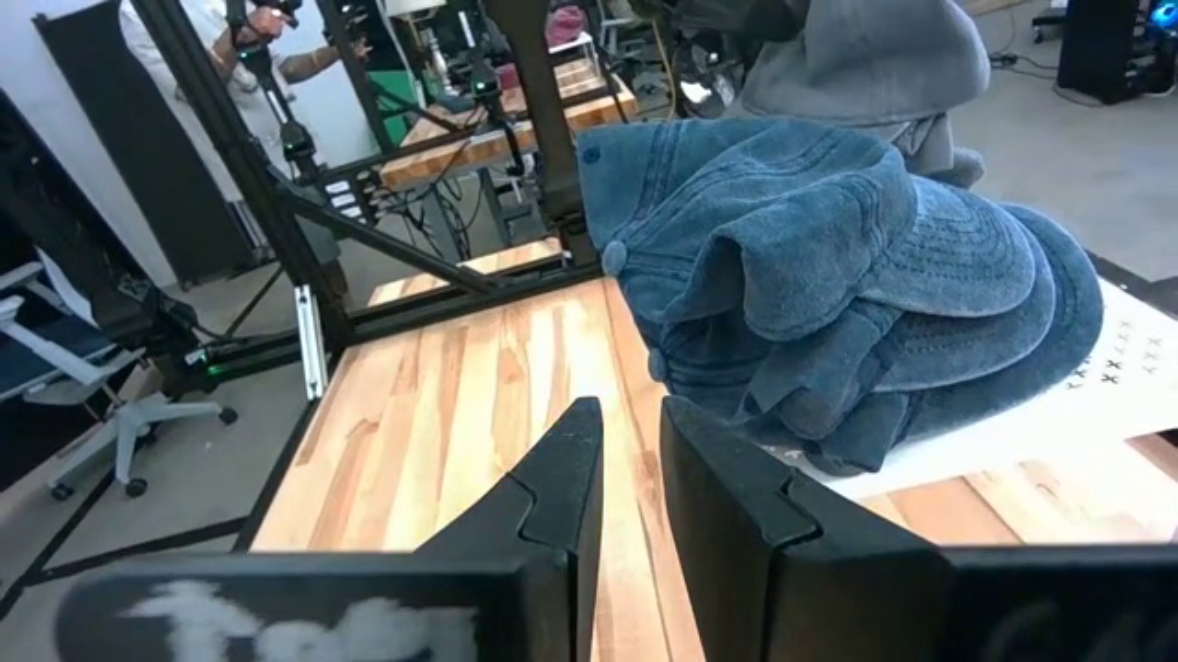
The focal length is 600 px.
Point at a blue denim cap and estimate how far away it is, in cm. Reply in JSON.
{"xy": [766, 217], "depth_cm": 19.6}
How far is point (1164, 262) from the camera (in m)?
1.742
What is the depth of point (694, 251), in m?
0.257
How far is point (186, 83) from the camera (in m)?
0.666
